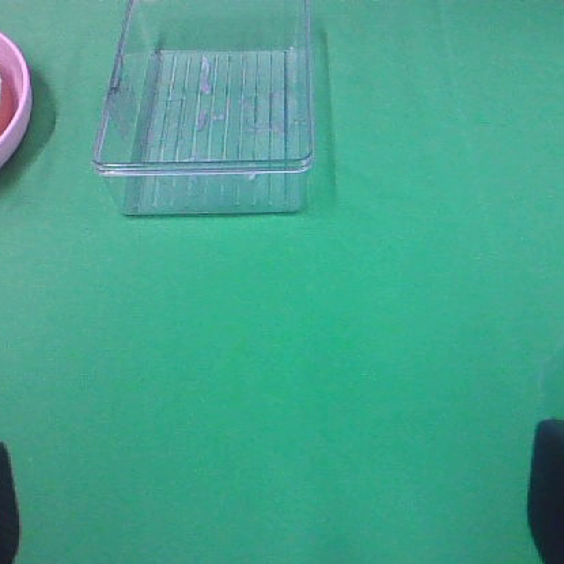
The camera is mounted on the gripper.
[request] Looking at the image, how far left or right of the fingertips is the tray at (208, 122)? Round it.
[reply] left 1 inch
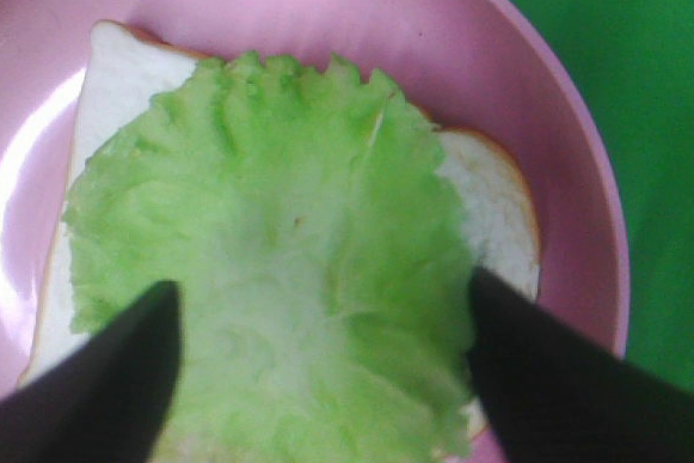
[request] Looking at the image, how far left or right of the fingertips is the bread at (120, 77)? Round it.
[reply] left 2 inches
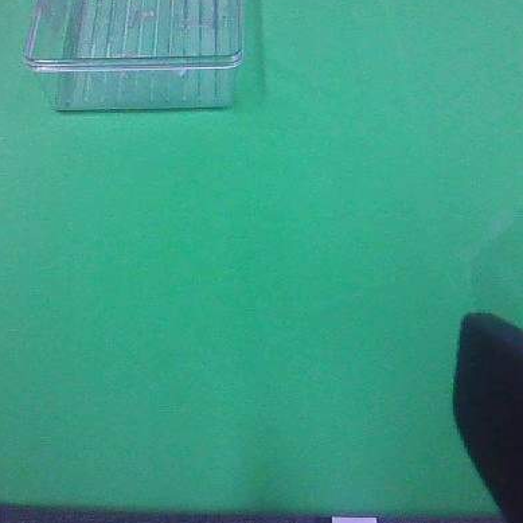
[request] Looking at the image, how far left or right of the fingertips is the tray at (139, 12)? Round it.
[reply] left 1 inch
